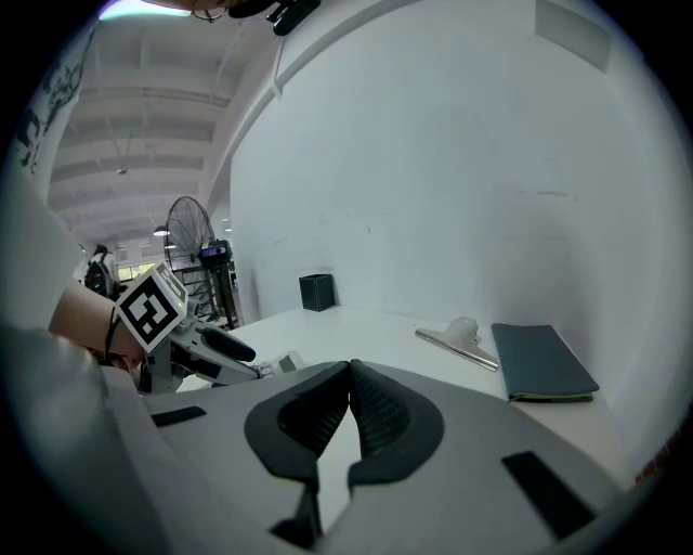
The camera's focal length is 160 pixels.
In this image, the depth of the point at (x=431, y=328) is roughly 384 mm.
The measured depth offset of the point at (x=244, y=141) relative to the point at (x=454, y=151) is 820 mm.
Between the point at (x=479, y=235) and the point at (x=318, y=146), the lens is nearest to the point at (x=479, y=235).
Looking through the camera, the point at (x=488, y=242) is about 307 mm away.
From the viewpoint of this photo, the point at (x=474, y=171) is 293 mm away.
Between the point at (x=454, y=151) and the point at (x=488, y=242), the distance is 244 mm.
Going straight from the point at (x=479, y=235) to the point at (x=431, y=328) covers 258 mm.
